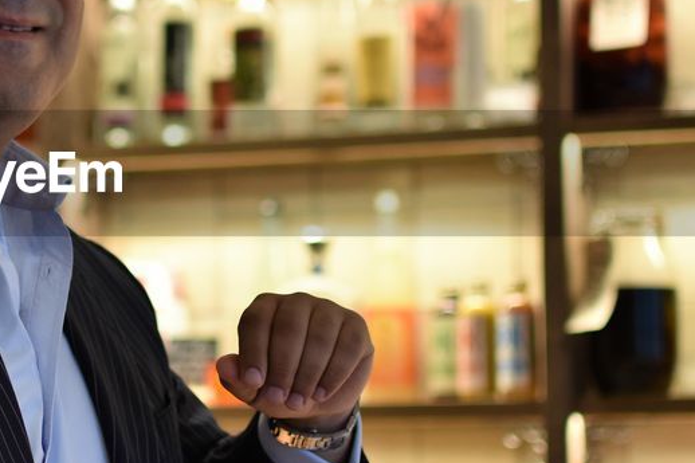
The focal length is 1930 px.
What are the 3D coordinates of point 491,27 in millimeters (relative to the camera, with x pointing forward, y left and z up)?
(3383, -249, 354)

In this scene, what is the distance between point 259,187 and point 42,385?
223 cm

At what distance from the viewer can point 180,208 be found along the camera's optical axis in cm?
347

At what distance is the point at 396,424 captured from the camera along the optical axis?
340 cm

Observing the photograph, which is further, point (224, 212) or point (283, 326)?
point (224, 212)

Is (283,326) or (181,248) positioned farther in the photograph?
(181,248)

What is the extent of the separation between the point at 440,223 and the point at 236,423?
0.50 metres

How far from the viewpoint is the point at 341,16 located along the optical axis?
11.4 feet

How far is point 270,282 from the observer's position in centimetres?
152

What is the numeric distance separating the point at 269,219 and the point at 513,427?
0.67m

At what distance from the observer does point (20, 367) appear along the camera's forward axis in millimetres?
1272

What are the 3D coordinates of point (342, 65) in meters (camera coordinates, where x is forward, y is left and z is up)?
(3.43, 0.01, 0.29)

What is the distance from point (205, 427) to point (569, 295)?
5.45ft

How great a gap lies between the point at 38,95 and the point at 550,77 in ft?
6.37

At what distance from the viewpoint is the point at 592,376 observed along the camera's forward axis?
10.6 feet

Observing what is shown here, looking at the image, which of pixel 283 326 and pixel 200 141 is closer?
pixel 283 326

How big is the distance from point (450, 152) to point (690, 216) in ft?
1.37

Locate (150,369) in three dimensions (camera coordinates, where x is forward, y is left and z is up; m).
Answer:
(1.50, 0.15, -0.11)

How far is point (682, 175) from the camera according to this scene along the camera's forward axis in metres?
3.35

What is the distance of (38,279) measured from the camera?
132cm

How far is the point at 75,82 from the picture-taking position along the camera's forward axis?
11.5 ft
